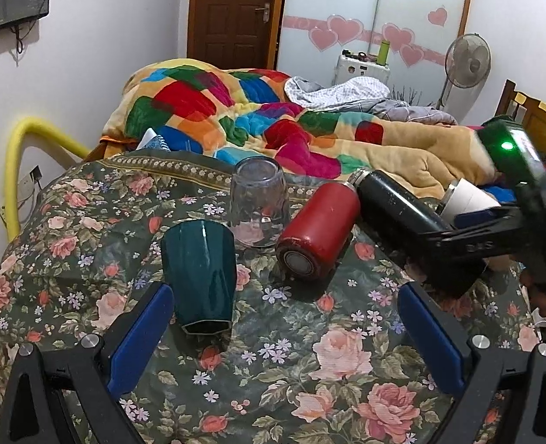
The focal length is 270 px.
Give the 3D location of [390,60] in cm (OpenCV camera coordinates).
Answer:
(92.1, -127.9, 169.8)

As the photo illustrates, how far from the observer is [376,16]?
1479 mm

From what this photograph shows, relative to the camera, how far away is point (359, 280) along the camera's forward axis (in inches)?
10.98

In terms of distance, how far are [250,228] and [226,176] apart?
26.7 cm

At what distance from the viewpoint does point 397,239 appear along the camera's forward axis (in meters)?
0.30

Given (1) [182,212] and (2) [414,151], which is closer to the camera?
(1) [182,212]

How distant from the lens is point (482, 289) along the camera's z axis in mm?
267

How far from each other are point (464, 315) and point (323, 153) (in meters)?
0.51

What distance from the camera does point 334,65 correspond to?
1.80 meters

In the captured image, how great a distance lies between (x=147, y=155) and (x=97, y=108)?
4.009ft

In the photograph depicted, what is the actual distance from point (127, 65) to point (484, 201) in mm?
2090

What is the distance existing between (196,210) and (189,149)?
27.0 centimetres

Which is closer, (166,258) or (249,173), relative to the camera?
(166,258)

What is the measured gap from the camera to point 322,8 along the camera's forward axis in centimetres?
150.7

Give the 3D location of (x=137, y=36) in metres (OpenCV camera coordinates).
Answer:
(-1.038, -1.349, 1.450)

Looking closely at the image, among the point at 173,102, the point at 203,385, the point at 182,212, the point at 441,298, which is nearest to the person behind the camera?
the point at 203,385

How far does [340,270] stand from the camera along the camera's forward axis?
0.946ft

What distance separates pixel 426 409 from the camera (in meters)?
0.17

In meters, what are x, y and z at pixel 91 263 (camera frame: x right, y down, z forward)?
(-0.237, 0.058, 0.290)

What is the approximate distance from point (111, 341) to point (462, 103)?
2.39m

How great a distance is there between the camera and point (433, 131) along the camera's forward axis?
2.078ft

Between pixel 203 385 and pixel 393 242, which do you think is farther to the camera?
pixel 393 242

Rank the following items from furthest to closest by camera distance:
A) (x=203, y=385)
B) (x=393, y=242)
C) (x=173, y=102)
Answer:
(x=173, y=102)
(x=393, y=242)
(x=203, y=385)
